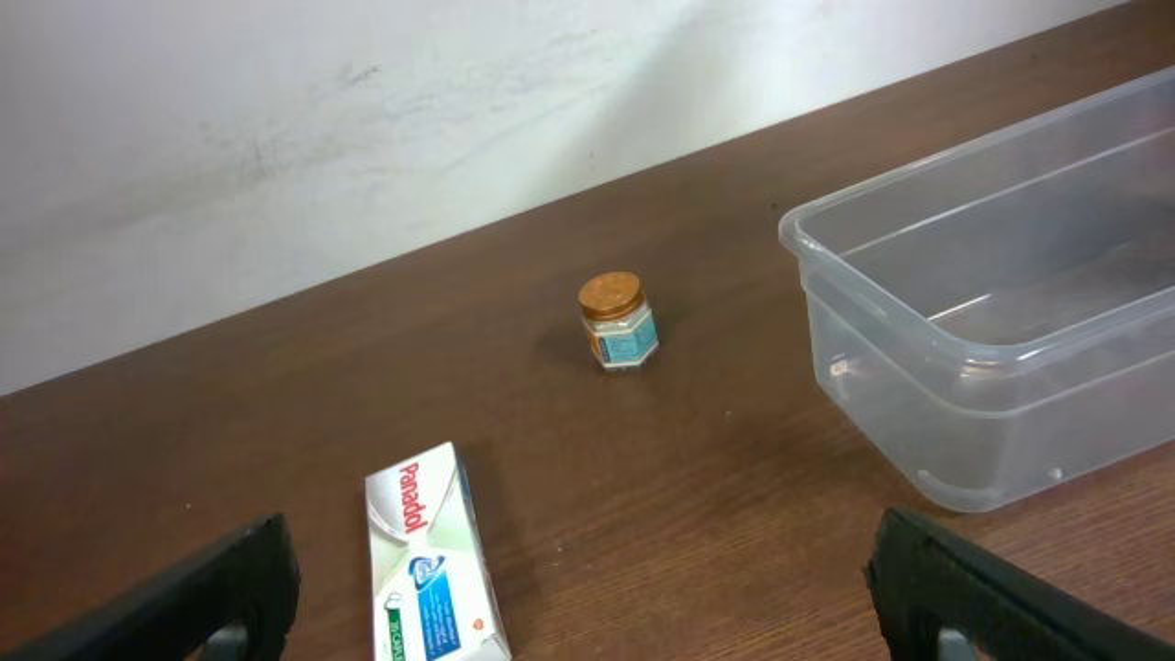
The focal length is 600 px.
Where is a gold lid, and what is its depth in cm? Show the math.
Pixel: (610, 294)
Edge pixels: (580, 306), (639, 286)
Span in the image = sqrt((639 - 580)^2 + (306 - 286)^2) = 62 px
True span: about 3.8 cm
Distance from the camera = focal length * true span / span in the image = 600 * 3.8 / 62 = 36.8 cm
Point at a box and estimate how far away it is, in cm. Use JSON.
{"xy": [988, 257], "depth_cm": 32.8}
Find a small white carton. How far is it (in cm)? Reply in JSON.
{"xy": [437, 623], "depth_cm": 24.2}
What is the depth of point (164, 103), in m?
0.50
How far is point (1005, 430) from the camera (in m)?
0.22
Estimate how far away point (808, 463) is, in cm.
29.0
